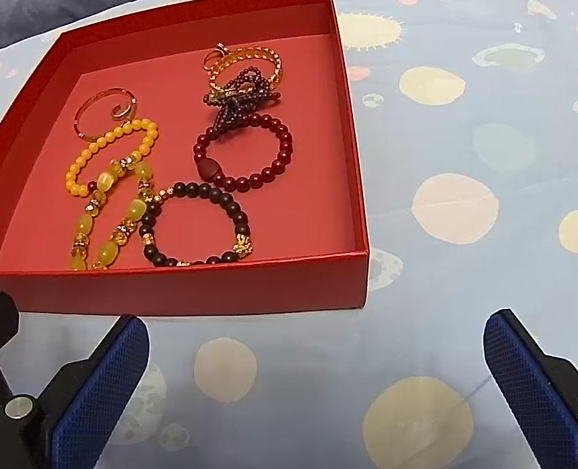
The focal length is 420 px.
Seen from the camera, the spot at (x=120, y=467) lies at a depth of 16 cm.
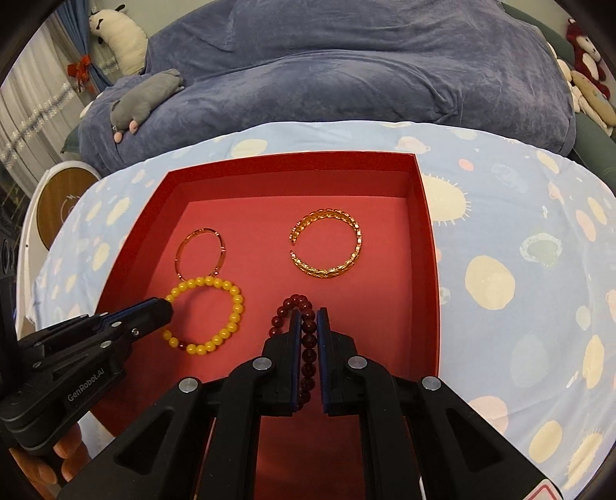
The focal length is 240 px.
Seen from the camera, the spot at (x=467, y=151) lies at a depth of 22 cm.
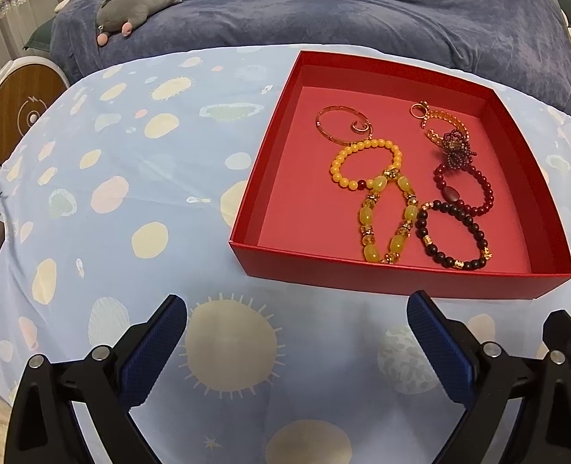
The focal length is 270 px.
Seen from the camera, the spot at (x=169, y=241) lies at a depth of 20 cm.
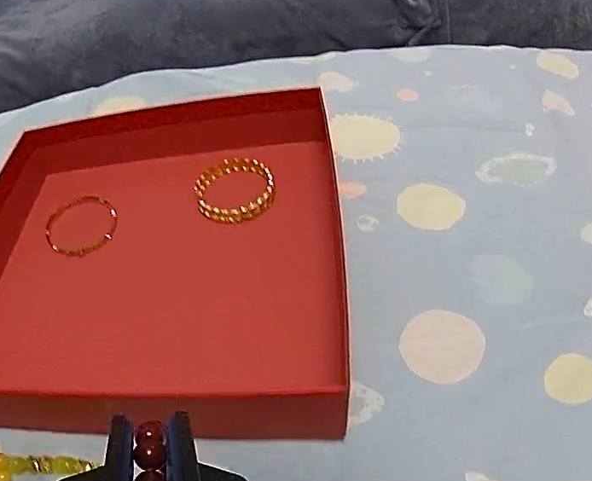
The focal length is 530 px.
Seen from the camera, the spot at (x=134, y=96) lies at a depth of 50 cm.
